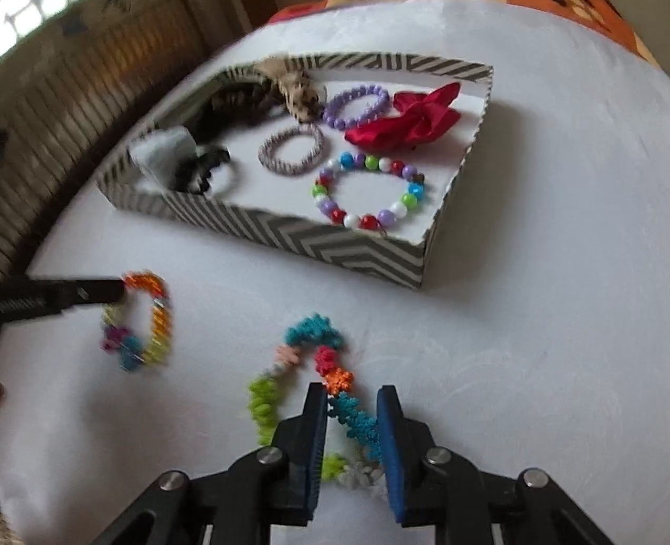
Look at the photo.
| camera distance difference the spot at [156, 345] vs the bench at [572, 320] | 4 centimetres |
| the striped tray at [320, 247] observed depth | 16 centimetres |
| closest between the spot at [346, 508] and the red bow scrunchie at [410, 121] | The spot at [346, 508] |
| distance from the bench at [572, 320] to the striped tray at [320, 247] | 13 centimetres |
